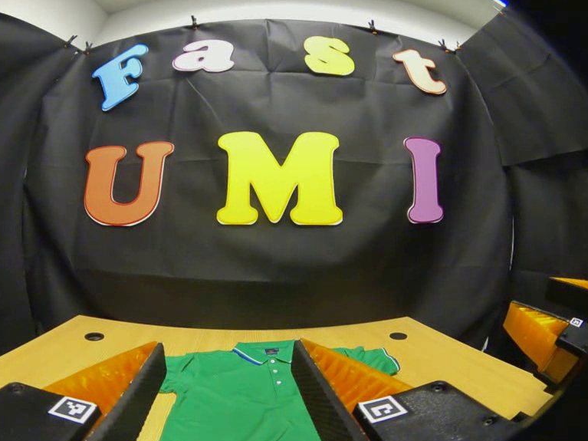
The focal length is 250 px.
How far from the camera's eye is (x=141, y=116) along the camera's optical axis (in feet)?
1.91

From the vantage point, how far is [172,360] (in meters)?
0.39

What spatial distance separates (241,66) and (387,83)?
514 millimetres

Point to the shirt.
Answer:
(237, 425)

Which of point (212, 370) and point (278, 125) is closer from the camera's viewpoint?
point (212, 370)

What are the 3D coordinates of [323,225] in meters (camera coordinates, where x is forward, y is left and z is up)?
(0.691, -0.085, -0.014)

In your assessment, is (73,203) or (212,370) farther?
(73,203)

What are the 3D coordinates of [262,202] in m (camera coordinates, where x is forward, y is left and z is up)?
(0.651, 0.083, 0.056)

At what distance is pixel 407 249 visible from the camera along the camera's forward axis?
2.408 feet

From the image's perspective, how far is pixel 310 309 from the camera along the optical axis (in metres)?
0.69

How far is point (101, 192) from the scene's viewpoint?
0.54m

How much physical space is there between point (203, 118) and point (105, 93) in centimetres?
39.1

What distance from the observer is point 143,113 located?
584 millimetres

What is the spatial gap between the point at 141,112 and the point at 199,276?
597 mm

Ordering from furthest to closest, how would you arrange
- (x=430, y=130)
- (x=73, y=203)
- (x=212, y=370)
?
1. (x=430, y=130)
2. (x=73, y=203)
3. (x=212, y=370)

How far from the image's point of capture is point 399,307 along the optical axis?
2.406ft

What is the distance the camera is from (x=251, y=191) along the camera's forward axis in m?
0.65

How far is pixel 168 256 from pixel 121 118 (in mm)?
518
